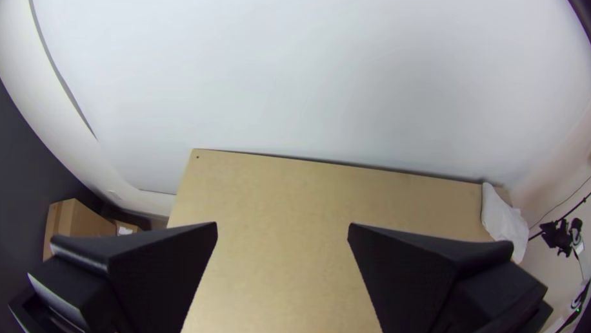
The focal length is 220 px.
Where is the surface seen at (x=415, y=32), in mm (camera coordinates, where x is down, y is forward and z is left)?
(-228, 287, -208)

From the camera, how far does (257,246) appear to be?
445mm

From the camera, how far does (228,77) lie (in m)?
0.387

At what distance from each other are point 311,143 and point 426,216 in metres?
0.376

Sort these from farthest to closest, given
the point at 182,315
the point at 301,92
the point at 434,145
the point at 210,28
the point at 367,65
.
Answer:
the point at 434,145 → the point at 301,92 → the point at 367,65 → the point at 210,28 → the point at 182,315

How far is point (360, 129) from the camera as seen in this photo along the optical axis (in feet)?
1.639

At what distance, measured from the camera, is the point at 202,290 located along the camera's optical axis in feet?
1.232

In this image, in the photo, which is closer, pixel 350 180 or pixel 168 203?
pixel 350 180

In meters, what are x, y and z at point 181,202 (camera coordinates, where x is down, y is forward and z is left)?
(0.084, 0.476, 0.269)

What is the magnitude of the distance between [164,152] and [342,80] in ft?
1.764

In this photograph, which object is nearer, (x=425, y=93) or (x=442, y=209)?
(x=425, y=93)

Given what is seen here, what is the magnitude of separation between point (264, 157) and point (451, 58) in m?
0.495

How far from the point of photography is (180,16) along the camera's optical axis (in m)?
0.272

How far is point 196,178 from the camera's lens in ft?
1.687

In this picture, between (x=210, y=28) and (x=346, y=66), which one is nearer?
(x=210, y=28)

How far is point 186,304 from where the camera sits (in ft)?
0.218

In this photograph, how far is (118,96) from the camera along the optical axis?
401 millimetres

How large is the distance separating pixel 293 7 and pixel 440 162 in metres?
0.594

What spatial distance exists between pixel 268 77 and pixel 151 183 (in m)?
0.705

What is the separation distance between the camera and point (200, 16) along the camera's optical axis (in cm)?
27.9

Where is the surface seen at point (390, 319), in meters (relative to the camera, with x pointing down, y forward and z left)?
(0.058, 0.064, -0.037)

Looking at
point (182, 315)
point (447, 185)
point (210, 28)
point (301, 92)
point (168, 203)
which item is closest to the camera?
point (182, 315)

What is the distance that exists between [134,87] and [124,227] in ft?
3.323
